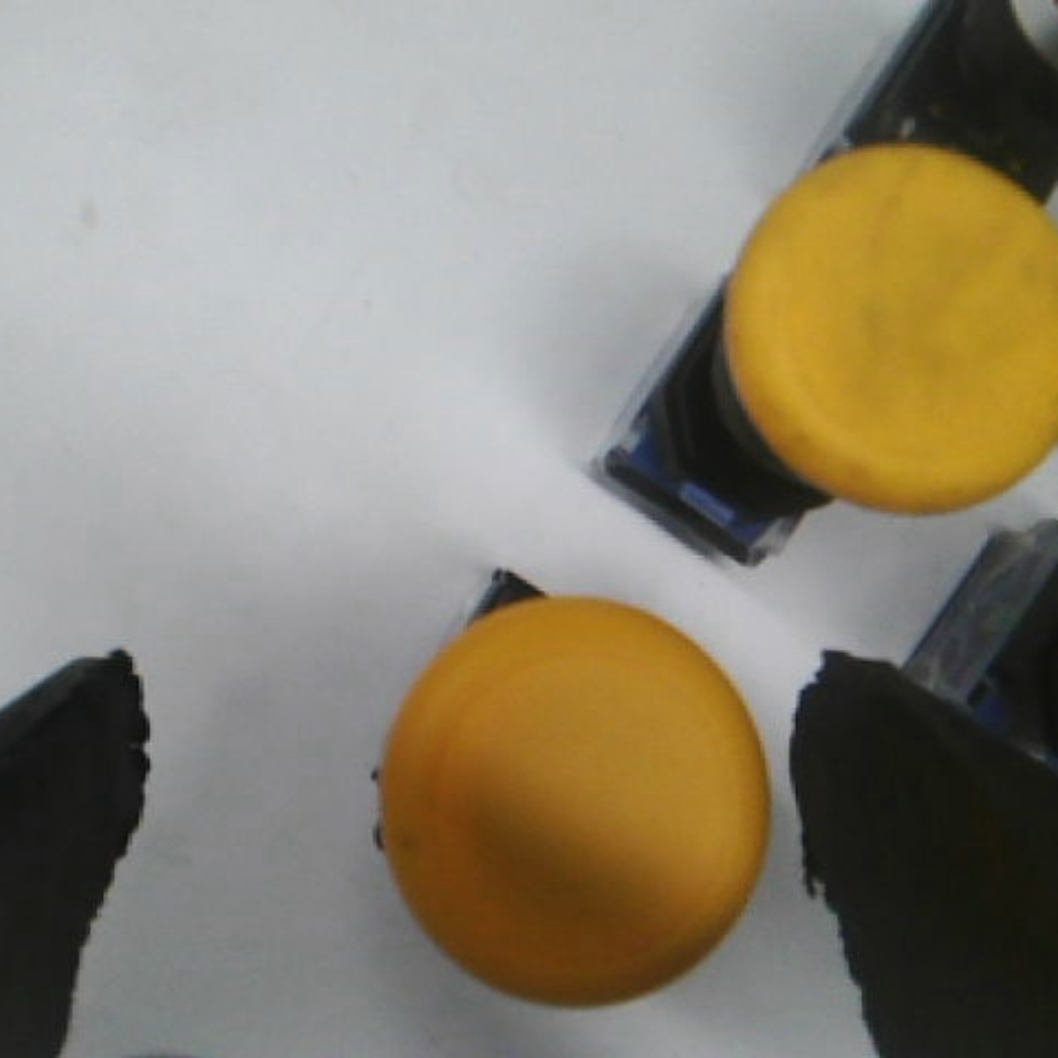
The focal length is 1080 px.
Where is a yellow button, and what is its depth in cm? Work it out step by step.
Position in the image: (574, 781)
Edge pixels: (575, 598), (575, 1003)
Size in pixels = 1003 - 598 = 405 px
Physical size ≈ 3.8 cm
Distance = focal length · physical size / size in pixels = 1080 · 3.8 / 405 = 10.1 cm
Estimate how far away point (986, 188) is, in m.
0.11
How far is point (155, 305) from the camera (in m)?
0.18
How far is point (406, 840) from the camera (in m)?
0.10
